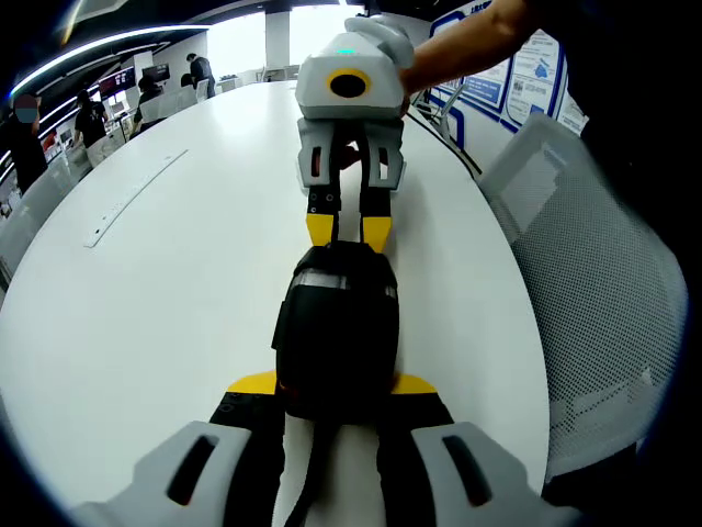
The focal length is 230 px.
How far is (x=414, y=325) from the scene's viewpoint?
16.8cm

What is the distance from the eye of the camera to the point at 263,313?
165 millimetres

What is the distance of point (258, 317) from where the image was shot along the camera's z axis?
16.2cm

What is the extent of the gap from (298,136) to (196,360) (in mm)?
419

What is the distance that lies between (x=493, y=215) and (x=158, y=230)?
0.446 m

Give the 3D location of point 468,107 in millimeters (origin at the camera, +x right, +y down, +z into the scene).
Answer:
(1614, -2077, 2124)

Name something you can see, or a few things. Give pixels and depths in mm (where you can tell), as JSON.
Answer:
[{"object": "grey mesh chair", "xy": [591, 295]}, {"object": "case", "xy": [335, 331], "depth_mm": 74}]

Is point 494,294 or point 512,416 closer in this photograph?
point 512,416

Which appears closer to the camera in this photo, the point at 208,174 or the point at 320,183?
the point at 320,183

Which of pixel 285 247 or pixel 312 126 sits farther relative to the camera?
pixel 285 247

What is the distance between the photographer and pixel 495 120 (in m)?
1.681

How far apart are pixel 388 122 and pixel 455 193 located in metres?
0.191

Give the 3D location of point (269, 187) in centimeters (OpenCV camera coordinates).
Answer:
(-9.4, -10.2, 27.1)

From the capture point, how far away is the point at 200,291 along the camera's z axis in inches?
6.69

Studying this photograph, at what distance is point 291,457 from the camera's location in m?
0.103

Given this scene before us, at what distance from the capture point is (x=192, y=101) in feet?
4.149

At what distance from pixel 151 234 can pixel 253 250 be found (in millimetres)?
153

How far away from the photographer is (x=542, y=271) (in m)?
0.236
